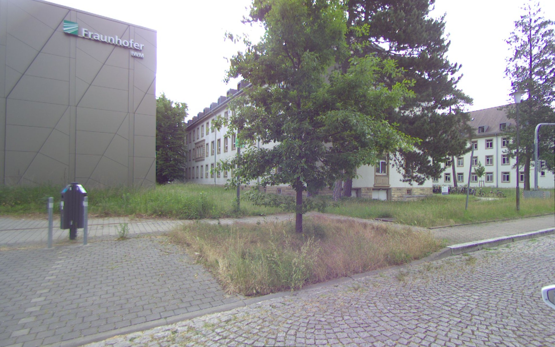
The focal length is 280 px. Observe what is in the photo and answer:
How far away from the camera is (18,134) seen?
45.6ft

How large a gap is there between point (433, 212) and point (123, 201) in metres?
12.1

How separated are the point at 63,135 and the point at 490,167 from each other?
7361cm

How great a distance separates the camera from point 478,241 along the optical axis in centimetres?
713

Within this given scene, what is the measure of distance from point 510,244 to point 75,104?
19.2m

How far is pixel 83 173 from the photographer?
1525cm

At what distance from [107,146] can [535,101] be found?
4669cm

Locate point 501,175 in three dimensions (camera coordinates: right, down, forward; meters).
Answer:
(49.40, 0.10, 63.48)

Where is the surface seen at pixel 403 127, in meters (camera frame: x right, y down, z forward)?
(6.46, -2.40, 14.76)

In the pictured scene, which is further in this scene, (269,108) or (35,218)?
(35,218)

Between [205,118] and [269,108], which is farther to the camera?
[205,118]

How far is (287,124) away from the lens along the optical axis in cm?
616

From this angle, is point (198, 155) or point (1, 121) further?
point (198, 155)

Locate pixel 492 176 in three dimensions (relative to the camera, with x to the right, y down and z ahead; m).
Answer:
(45.74, 0.27, 61.29)

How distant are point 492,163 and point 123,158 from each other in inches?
2791

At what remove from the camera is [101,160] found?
51.4 feet

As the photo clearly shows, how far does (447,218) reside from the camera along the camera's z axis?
998 centimetres

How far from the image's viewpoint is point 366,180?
26.5 metres

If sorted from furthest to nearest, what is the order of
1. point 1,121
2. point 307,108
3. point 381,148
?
point 1,121 > point 381,148 > point 307,108

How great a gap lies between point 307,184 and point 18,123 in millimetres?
15441

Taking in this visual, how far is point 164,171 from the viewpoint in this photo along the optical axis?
45466 mm

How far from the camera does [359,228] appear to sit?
323 inches

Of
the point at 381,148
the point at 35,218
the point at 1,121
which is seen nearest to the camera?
the point at 381,148
